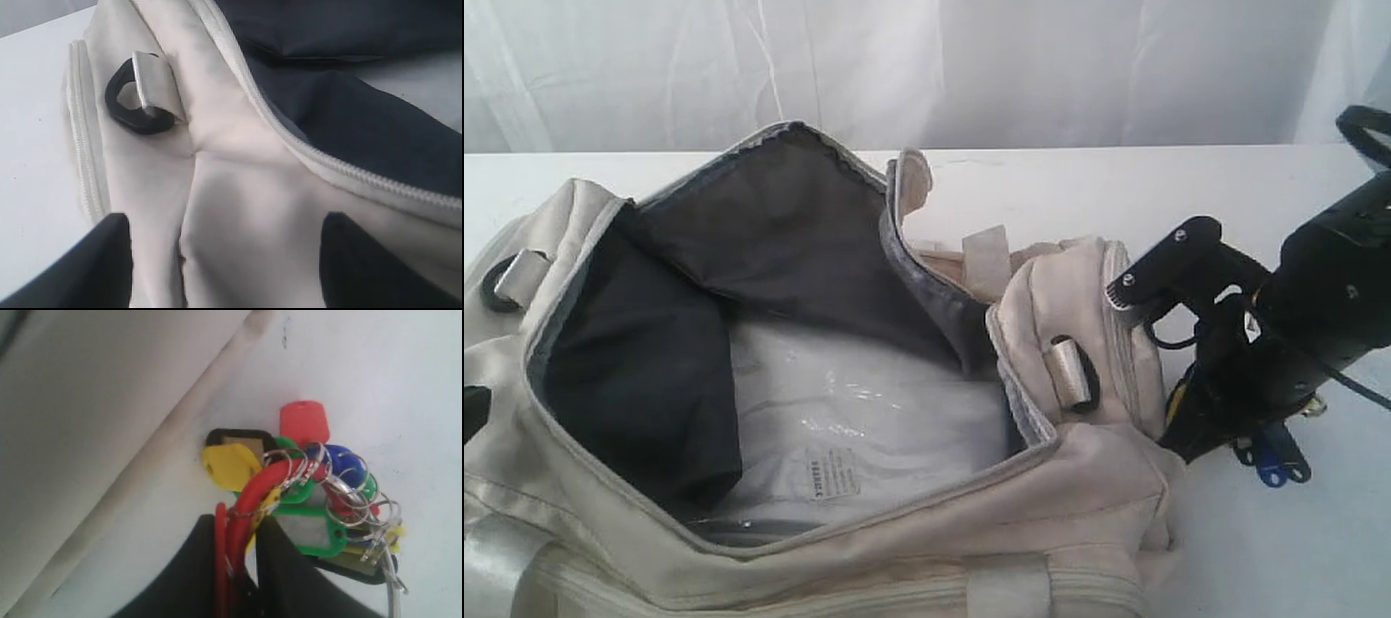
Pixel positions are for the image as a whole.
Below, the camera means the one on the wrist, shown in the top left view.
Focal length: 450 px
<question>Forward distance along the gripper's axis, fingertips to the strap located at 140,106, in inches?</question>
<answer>approximately 3.4 inches</answer>
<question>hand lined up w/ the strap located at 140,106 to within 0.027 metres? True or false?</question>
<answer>false</answer>
